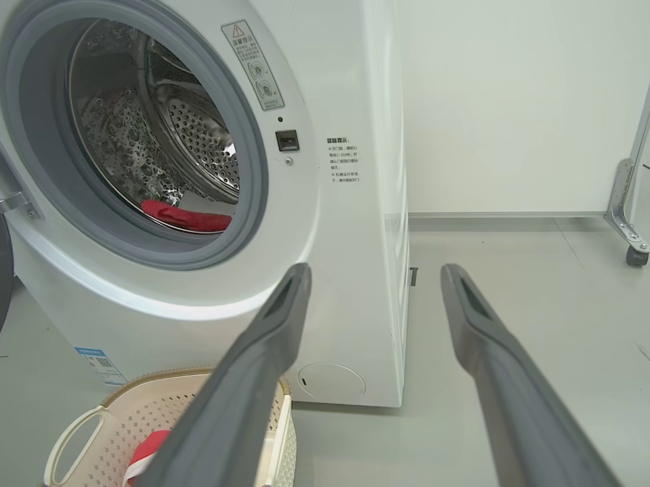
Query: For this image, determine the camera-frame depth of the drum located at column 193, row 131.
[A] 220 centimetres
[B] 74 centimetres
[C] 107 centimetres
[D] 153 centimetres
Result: [B] 74 centimetres
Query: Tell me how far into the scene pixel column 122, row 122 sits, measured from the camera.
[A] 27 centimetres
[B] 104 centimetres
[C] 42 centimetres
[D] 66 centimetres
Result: [D] 66 centimetres
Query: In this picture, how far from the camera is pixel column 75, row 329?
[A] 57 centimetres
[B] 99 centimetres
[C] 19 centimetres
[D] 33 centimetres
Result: [A] 57 centimetres
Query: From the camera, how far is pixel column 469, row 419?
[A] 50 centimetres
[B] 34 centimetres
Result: [A] 50 centimetres
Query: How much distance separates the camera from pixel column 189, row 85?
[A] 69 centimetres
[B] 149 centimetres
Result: [A] 69 centimetres
